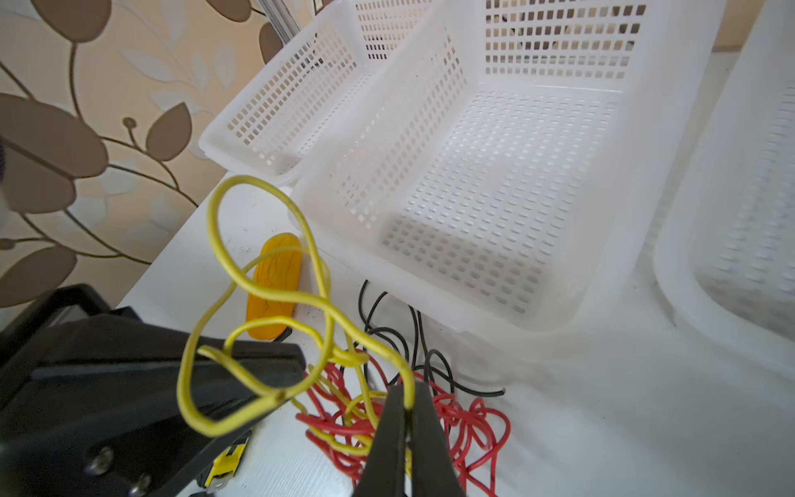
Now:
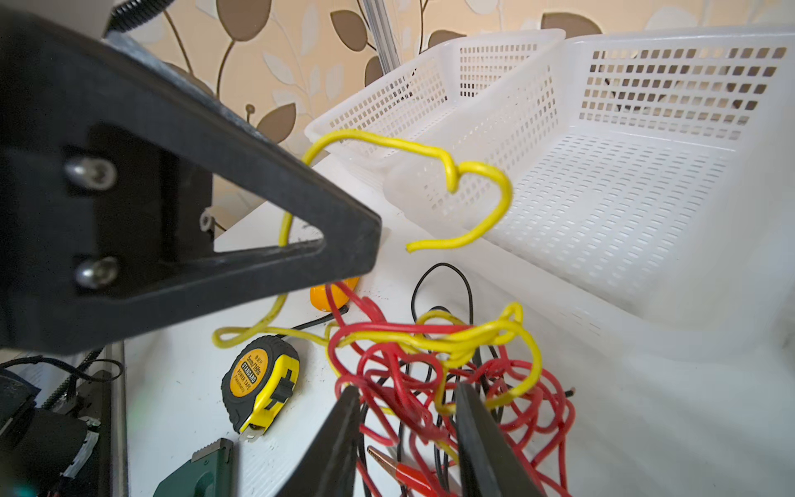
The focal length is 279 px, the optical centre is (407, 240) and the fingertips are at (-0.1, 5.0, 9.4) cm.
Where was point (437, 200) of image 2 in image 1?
[356, 200]
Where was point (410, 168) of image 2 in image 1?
[321, 170]
